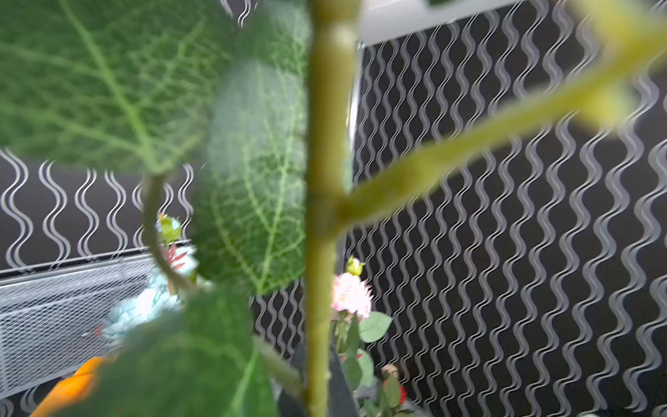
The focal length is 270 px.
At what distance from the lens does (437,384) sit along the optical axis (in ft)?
2.48

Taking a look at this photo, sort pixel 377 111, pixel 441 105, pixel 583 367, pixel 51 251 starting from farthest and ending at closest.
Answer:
1. pixel 377 111
2. pixel 441 105
3. pixel 583 367
4. pixel 51 251

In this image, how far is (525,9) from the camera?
1.901 ft

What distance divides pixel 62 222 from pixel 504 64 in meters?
0.90

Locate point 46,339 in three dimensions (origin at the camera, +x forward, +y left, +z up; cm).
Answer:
(34.8, 39.1, -16.8)

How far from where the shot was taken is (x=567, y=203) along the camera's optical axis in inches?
21.70

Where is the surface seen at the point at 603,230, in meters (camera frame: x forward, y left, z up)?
(0.520, -0.494, -0.038)

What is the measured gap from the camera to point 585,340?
21.48 inches

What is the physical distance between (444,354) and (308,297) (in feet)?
2.68

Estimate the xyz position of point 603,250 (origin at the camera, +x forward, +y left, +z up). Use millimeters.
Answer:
(521, -496, -73)

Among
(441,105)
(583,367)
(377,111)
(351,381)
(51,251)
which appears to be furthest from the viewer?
(377,111)

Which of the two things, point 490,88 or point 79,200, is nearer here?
point 79,200

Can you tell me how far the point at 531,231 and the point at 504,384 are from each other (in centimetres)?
34.1

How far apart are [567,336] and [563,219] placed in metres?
0.22

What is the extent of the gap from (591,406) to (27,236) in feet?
3.38

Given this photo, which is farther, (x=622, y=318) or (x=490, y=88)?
(x=490, y=88)

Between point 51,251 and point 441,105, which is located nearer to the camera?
point 51,251

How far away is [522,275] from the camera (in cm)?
61.0

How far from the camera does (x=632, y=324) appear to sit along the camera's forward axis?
503 millimetres

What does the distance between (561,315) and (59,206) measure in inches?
36.97

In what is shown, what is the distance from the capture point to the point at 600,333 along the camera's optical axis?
1.742 ft

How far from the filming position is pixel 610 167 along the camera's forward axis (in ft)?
1.67

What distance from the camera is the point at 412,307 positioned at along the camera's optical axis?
79.9 cm
